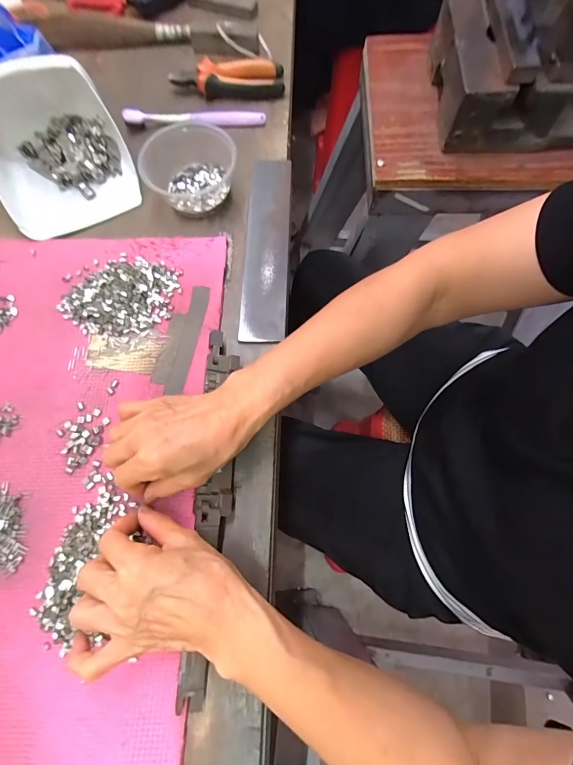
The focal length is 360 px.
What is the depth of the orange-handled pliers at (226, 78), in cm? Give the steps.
Edge pixels: (168, 78), (283, 78)
Actual span across the line of sight ≈ 15.8 cm
Span in pixels = 283 - 168 = 115 px
Depth = focal length · actual span / span in pixels = 360 · 15.8 / 115 = 49.5 cm
